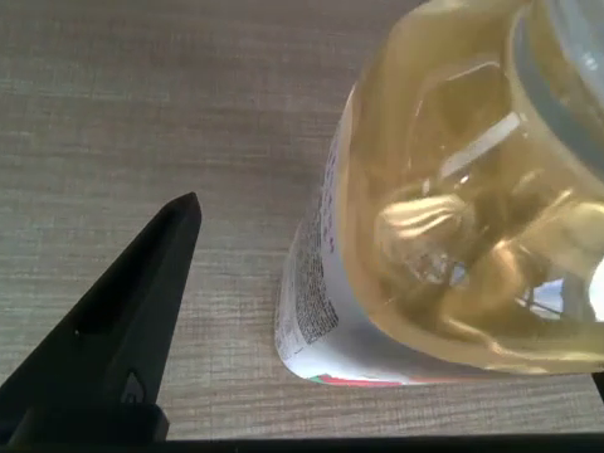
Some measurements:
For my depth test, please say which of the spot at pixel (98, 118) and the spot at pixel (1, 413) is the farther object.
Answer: spot at pixel (98, 118)
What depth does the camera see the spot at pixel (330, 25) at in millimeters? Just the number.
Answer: 245
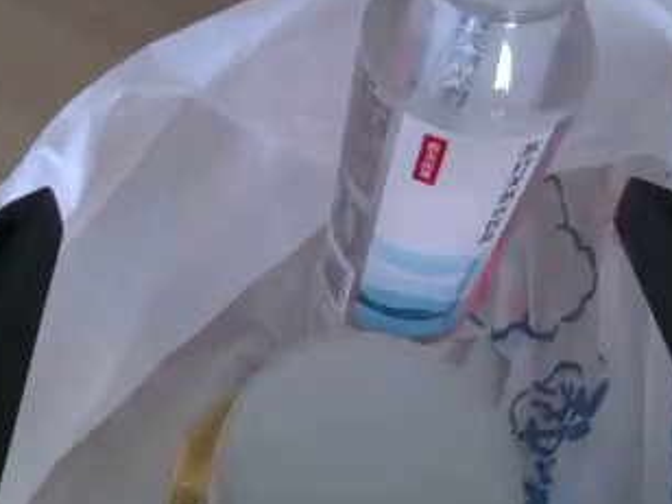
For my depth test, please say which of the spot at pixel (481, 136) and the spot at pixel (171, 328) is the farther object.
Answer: spot at pixel (171, 328)
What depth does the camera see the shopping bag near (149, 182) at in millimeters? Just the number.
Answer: 237
